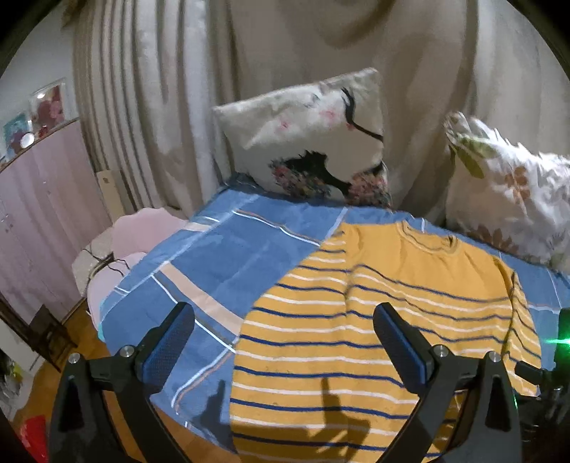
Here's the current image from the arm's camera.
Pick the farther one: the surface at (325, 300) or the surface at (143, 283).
The surface at (143, 283).
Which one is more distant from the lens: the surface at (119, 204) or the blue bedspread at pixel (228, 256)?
The surface at (119, 204).
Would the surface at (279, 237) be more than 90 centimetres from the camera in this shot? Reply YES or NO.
NO.
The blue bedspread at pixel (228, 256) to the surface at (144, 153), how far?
74.8 centimetres.
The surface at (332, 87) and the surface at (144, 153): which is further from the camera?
The surface at (144, 153).
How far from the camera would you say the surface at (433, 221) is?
46.8 centimetres.
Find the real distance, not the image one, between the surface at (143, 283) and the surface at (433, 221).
67.2 centimetres.
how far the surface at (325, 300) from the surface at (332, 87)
35.9 centimetres.
